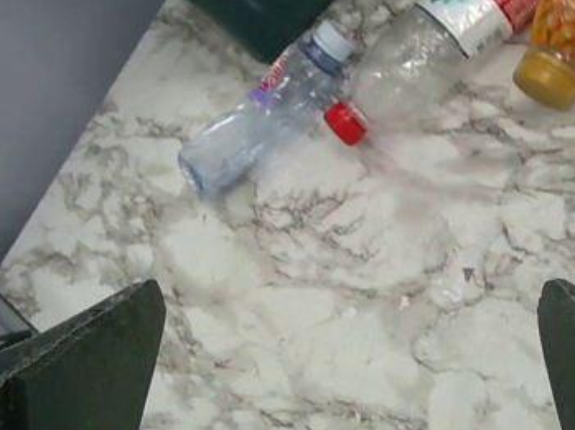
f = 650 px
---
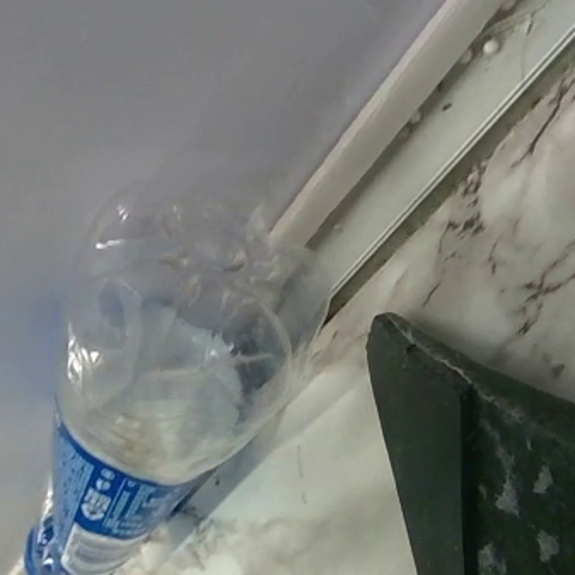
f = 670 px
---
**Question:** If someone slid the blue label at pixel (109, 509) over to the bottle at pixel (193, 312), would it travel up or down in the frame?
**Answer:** up

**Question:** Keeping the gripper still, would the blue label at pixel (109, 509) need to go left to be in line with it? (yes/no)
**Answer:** no

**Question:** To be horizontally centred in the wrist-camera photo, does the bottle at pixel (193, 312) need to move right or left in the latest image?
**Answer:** right

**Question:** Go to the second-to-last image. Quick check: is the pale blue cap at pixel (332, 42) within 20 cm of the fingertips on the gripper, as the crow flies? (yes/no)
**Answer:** no

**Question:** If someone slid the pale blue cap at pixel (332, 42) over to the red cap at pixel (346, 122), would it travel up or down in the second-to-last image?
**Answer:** down

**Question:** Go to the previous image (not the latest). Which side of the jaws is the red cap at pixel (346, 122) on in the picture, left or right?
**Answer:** left

